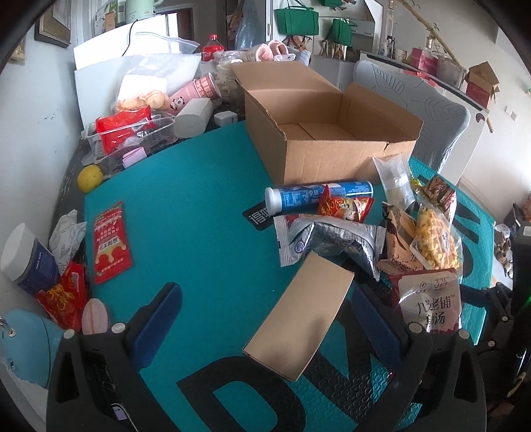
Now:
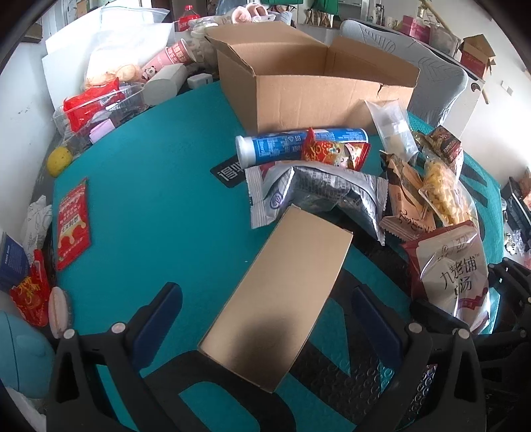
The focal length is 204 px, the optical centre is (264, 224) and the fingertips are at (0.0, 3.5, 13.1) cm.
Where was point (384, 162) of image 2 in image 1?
[385, 212]
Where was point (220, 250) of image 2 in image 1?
[253, 281]
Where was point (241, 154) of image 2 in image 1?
[270, 203]
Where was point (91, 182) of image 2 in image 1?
[126, 206]
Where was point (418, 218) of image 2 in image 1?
[408, 260]
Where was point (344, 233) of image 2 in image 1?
[348, 273]
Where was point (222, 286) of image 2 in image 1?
[255, 309]
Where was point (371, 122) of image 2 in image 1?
[377, 175]
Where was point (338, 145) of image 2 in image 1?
[347, 201]
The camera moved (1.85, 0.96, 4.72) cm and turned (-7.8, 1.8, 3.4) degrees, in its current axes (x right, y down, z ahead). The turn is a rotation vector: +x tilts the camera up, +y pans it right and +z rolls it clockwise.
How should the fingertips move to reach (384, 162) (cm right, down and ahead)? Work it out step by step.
In image 1: (385, 212)
Lens distortion: too large to triangulate
Depth ≈ 17.0 cm
Right of the camera ≈ 11.9 cm
Down from the camera ≈ -6.2 cm
Offset = (right, down, depth) - fingertips = (11.9, -6.2, 17.0) - (0.0, 3.5, 13.1) = (11.9, -9.7, 3.9) cm
Is that point where the fingertips would close? no
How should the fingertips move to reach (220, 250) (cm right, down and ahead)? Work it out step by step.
In image 1: (253, 281)
Lens distortion: small
Without the rotation = (253, 281) rotated by (7.8, -1.8, -3.4) degrees = (249, 253)
Disparity in x = 249 - 220 = 29 px
Pixels from centre = 249 - 264 = -15 px
Depth = (focal length * move right - pixels from centre * move ahead) / disparity = (204 * 1.85 - (-15) * 4.72) / 29 = (377.4 - (-70.8)) / 29 = 448.2 / 29 = 15.5 cm
Right of the camera = (x - centre x) * depth / focal length = (220 - 264) * 15.5 / 204 = -3.3 cm
Down from the camera = (y - centre y) * depth / focal length = (250 - 224) * 15.5 / 204 = 2.0 cm
Offset = (right, down, depth) - fingertips = (-3.3, 2.0, 15.5) - (0.0, 3.5, 13.1) = (-3.3, -1.5, 2.4) cm
Is that point where the fingertips would close? no
